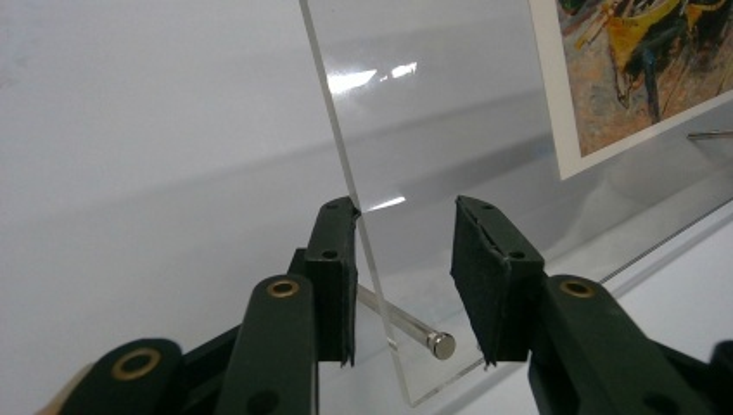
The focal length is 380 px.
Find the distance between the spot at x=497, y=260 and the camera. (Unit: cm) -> 8.1
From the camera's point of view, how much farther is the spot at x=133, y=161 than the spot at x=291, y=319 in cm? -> 13.1
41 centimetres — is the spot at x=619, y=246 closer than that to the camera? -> yes
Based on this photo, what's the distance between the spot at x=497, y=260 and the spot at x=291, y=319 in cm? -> 4.5
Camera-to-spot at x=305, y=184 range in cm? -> 20.5
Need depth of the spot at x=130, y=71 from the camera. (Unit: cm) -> 24.1
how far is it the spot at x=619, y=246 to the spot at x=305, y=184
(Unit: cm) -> 18.3
